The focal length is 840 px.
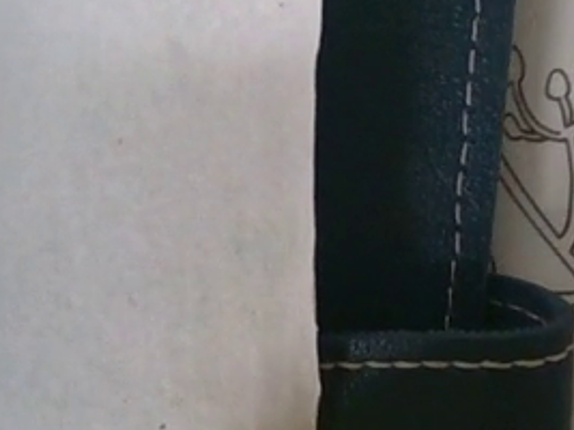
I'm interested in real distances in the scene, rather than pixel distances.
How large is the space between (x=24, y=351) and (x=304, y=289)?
30 mm

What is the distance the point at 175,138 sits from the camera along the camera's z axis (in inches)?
3.15

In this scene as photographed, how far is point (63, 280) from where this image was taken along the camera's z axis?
8.4 cm

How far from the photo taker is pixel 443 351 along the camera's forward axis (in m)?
0.074

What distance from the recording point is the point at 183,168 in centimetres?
8.0

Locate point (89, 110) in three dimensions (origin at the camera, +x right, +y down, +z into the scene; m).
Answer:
(-0.018, -0.010, 0.082)

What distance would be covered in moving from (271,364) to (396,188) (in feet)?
0.068

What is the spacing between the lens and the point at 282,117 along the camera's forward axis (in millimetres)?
78

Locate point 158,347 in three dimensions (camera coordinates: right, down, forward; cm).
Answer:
(-1.2, 1.3, 8.2)

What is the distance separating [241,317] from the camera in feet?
0.259

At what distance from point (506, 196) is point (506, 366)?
0.021m

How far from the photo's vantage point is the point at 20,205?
0.086m

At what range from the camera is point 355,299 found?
8.5 cm

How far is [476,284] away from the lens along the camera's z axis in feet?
0.269

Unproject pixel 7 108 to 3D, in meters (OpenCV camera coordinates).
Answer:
(-0.026, -0.010, 0.086)

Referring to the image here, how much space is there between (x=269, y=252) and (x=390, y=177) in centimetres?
1.4

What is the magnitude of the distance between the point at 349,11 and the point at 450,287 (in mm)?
29
